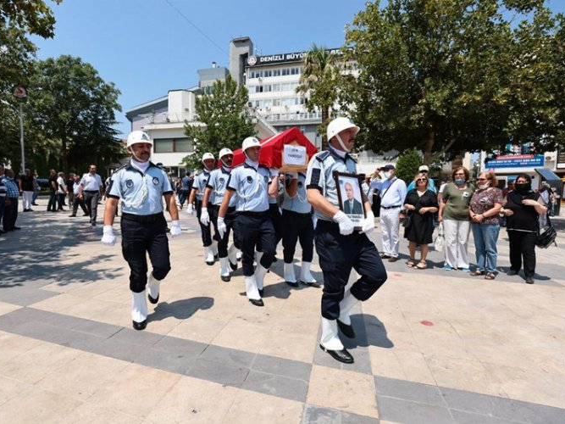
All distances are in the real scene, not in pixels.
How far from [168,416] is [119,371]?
764 mm

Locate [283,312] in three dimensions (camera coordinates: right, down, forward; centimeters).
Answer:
(1, 125, 409)

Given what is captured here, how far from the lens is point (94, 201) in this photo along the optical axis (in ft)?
36.2

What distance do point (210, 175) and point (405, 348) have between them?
425 cm

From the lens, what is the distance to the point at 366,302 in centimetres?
455

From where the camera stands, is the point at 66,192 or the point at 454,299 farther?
the point at 66,192

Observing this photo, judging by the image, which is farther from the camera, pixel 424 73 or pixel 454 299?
pixel 424 73

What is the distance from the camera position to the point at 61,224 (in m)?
11.2

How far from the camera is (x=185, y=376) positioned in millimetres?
2655

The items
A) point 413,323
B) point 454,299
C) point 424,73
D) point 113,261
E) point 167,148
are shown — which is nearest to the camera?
point 413,323

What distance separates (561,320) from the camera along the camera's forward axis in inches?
165

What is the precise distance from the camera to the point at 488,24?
571 inches

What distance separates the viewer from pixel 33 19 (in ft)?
25.2

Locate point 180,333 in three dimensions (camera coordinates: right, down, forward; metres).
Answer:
(-1.08, 1.29, 3.42)

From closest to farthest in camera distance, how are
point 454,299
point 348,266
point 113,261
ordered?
1. point 348,266
2. point 454,299
3. point 113,261

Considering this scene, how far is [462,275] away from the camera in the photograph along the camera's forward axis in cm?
622

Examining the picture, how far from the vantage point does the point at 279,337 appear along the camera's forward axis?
3.39m

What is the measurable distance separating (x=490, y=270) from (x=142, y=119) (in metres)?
60.5

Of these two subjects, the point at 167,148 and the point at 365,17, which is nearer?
the point at 365,17

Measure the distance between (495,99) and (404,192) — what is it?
9739 millimetres

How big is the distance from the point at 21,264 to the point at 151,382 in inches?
205

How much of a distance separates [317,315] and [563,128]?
16.5 meters

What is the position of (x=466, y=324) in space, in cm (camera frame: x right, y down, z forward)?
(215, 132, 394)
